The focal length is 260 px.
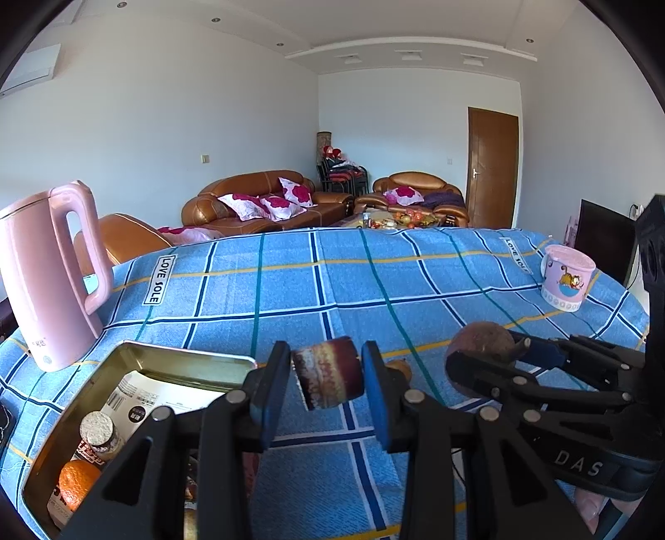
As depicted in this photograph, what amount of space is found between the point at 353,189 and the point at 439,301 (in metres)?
3.715

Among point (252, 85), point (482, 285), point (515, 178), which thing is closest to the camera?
point (482, 285)

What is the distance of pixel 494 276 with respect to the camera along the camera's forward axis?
34.9cm

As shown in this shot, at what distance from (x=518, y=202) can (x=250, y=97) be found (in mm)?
4295

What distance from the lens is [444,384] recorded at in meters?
0.194

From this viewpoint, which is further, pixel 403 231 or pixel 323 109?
pixel 323 109

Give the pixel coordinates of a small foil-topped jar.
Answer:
[98, 432]

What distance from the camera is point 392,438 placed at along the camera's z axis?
0.210ft

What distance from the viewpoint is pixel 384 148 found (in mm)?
3691

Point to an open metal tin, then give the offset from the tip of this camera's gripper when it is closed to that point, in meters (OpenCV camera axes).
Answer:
(137, 357), offset (-0.174, 0.034, 0.051)

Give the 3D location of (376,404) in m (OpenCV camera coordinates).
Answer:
(0.018, 0.043, 0.082)

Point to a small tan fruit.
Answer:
(400, 368)

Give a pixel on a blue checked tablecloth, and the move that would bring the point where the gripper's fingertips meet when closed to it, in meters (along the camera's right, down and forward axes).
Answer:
(291, 291), offset (-0.041, -0.026, 0.182)

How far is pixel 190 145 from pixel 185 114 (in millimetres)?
351

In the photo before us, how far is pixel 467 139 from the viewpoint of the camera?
10.133ft

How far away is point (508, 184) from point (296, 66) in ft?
12.863

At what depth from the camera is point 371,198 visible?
3.254m

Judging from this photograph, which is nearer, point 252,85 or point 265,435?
point 265,435

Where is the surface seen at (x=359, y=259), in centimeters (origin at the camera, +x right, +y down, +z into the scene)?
(4.9, -3.5, 35.6)

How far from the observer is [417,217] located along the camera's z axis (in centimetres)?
187.9

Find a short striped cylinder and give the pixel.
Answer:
(328, 374)

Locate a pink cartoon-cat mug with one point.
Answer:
[566,276]

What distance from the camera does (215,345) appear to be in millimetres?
242
